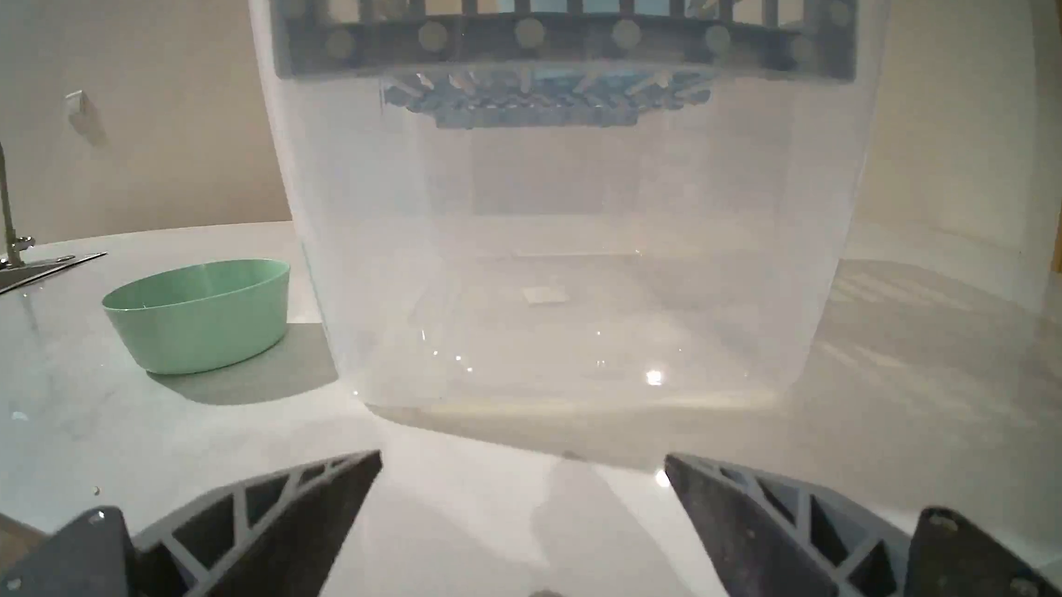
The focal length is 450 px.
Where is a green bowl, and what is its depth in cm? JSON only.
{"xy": [199, 315], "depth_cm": 22.8}
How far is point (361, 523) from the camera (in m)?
0.146
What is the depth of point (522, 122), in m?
0.156
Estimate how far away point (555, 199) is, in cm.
16.8
